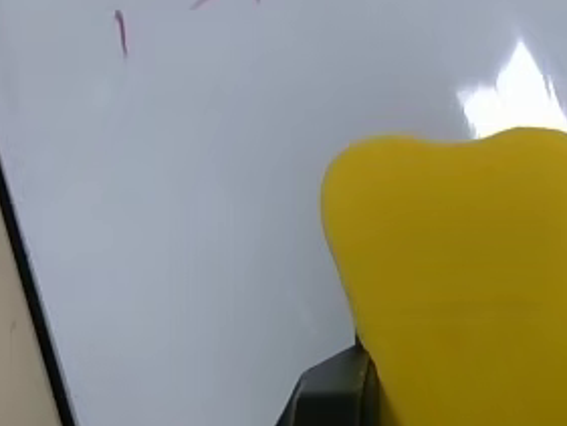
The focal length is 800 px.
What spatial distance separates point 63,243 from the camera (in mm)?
233

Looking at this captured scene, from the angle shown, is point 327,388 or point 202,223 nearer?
point 327,388

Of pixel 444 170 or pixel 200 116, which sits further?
pixel 200 116

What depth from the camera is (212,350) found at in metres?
0.21

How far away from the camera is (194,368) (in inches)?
8.16

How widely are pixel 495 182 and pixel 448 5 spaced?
0.411ft

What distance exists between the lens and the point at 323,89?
0.713 feet

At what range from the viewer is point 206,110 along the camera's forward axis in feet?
0.75

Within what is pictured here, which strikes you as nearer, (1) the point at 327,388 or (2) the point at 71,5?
(1) the point at 327,388

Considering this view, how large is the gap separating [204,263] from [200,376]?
0.03 meters

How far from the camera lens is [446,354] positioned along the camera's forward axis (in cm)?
9.2

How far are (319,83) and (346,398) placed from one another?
148 mm

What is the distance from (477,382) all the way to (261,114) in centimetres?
14.2

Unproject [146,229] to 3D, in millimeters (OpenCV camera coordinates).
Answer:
(-36, 5, 225)

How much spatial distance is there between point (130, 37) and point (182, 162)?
0.04 m

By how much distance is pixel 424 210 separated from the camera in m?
0.10

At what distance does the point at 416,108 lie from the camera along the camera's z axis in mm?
206

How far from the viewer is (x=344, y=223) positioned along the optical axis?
0.329 feet

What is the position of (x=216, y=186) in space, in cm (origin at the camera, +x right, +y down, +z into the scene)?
(-1.7, -0.7, 22.0)

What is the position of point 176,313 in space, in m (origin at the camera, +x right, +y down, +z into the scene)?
(-0.028, 0.027, 0.214)

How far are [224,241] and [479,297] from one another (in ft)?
0.41
